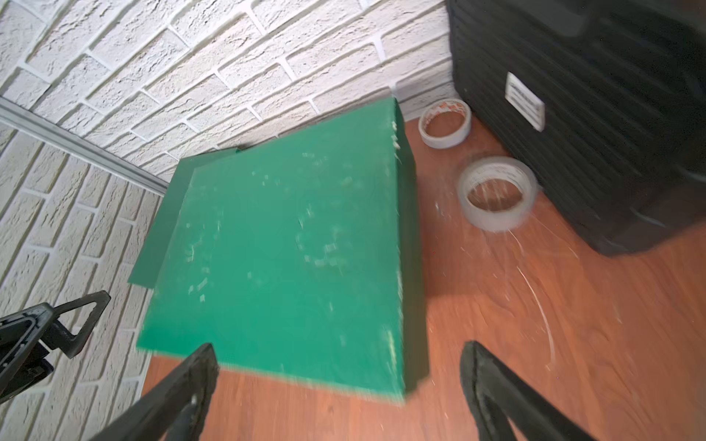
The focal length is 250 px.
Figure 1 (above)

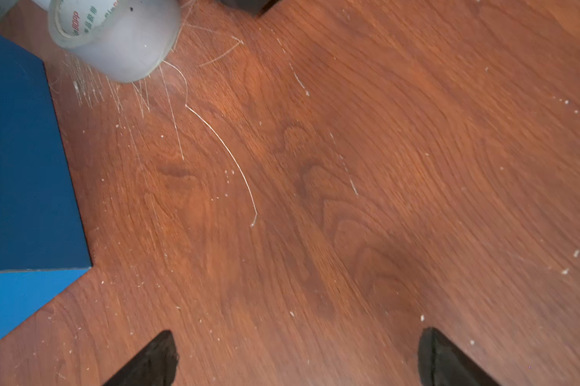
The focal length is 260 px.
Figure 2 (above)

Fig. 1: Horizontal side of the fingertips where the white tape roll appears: right
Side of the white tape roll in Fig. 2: left.
